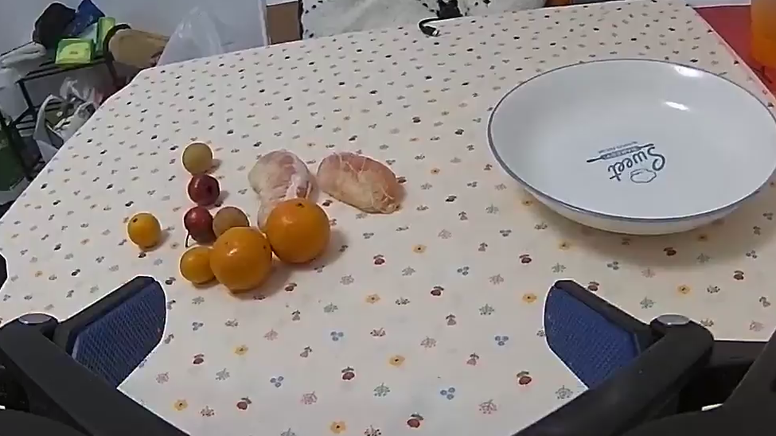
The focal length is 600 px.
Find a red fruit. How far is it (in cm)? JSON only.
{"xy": [204, 191], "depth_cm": 44.1}
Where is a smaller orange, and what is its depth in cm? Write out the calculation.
Location: (297, 227)
Opposite edges: (284, 200), (312, 259)
Apparent size = √((312 - 284)² + (259 - 200)²) = 65 px
True size ≈ 4.1 cm
Depth = focal length · true size / apparent size = 600 · 4.1 / 65 = 37.8 cm
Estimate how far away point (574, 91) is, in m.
0.438
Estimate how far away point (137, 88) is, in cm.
70.6
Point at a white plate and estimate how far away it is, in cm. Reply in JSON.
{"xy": [651, 148], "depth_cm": 38.7}
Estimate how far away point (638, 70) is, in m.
0.431
